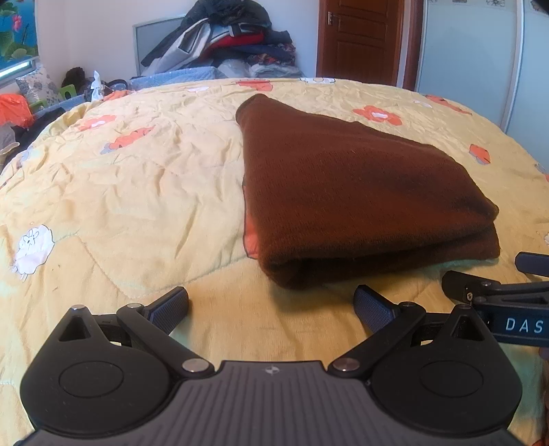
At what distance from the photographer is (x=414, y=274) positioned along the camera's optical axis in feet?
0.498

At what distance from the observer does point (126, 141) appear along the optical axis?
1.045 ft

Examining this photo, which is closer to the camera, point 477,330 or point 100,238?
point 477,330

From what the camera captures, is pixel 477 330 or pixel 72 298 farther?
pixel 72 298

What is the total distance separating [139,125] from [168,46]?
1.770 m

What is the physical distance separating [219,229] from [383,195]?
11.9 centimetres

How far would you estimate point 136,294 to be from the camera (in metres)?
0.143

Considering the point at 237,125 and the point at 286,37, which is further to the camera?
the point at 286,37

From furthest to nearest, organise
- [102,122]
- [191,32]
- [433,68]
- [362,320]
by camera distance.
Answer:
[191,32] > [433,68] > [102,122] > [362,320]

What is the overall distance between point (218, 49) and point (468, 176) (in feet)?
6.521

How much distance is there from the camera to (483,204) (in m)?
0.139

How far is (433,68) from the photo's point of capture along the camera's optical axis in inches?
40.24

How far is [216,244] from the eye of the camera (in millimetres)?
178

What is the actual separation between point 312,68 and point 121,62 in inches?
75.25

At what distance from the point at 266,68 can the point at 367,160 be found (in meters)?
1.949

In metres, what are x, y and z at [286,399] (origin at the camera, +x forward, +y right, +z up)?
(0.048, 0.003, -0.038)

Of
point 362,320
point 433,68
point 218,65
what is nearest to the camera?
point 362,320

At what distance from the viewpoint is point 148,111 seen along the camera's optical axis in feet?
1.400

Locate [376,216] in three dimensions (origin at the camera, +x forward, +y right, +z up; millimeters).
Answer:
(146, 63, 7)

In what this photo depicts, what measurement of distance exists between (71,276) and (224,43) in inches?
76.62

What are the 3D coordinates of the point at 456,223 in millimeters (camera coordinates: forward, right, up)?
(140, 124, 4)

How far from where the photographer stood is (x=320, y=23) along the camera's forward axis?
178.7 cm

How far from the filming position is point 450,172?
0.158 meters
